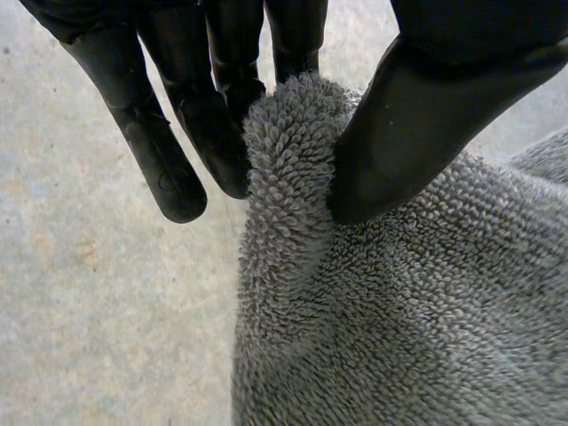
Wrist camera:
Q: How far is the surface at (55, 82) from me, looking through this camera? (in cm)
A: Around 55.7cm.
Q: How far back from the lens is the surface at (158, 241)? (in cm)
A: Around 59.0cm.
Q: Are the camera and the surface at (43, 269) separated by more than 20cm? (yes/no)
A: Yes.
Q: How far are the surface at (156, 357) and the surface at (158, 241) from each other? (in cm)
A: Around 19.0cm.
